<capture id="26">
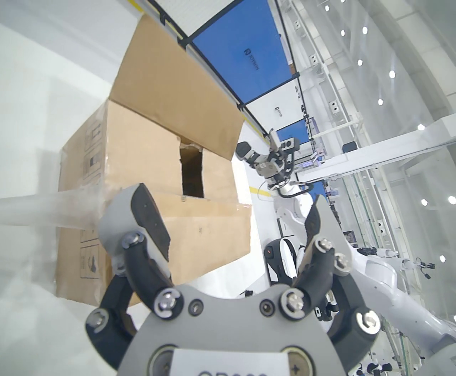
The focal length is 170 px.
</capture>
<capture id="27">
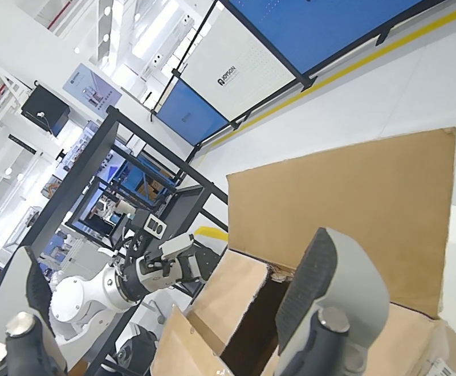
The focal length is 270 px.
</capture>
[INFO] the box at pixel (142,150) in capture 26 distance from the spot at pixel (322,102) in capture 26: 650 cm
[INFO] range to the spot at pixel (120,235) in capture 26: 8 cm
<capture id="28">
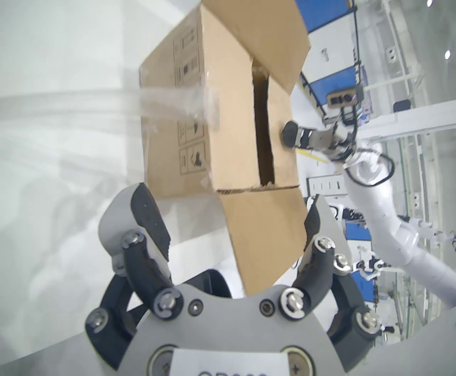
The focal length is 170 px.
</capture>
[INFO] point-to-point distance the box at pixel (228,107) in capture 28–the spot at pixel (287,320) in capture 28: 23 cm
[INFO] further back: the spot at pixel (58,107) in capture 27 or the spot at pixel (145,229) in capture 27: the spot at pixel (58,107) in capture 27
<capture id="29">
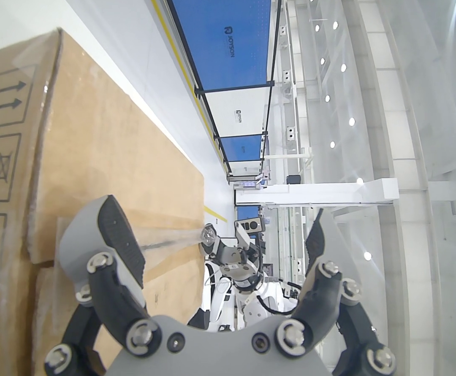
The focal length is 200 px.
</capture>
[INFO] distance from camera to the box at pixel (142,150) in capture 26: 23 cm
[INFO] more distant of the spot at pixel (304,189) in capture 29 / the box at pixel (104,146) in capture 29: the spot at pixel (304,189) in capture 29
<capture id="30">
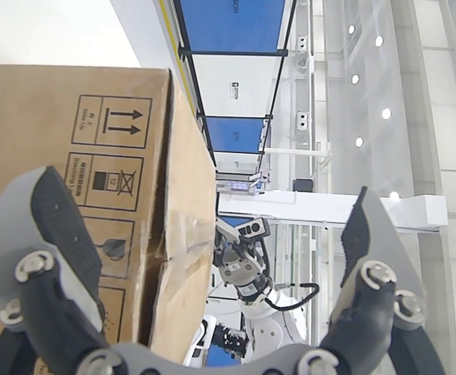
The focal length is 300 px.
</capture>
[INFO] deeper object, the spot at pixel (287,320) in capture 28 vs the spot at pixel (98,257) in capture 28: the spot at pixel (98,257) in capture 28
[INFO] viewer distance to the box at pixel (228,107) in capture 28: 22 cm
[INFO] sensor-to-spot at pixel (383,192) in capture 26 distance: 546 cm
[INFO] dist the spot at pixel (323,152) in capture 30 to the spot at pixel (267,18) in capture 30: 414 cm
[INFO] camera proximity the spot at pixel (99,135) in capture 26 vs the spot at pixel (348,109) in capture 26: the spot at pixel (99,135) in capture 26
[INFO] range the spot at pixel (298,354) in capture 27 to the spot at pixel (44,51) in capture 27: 383 cm
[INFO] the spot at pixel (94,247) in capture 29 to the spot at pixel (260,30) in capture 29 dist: 269 cm
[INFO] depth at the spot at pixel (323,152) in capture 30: 631 cm
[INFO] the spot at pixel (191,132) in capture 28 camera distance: 20 cm
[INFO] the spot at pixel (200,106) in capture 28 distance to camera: 19 cm
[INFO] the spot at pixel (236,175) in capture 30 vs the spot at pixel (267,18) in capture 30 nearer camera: the spot at pixel (267,18) in capture 30
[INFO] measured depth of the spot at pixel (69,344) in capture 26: 21 cm
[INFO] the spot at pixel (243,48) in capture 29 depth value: 236 cm
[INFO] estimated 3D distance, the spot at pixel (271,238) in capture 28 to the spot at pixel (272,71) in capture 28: 32 cm
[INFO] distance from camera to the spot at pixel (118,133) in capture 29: 15 cm
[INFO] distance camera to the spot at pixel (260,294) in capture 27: 33 cm
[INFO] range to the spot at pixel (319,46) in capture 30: 641 cm
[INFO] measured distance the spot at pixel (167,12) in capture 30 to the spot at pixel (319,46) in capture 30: 489 cm
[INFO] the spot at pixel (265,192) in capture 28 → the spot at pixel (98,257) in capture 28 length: 25 cm
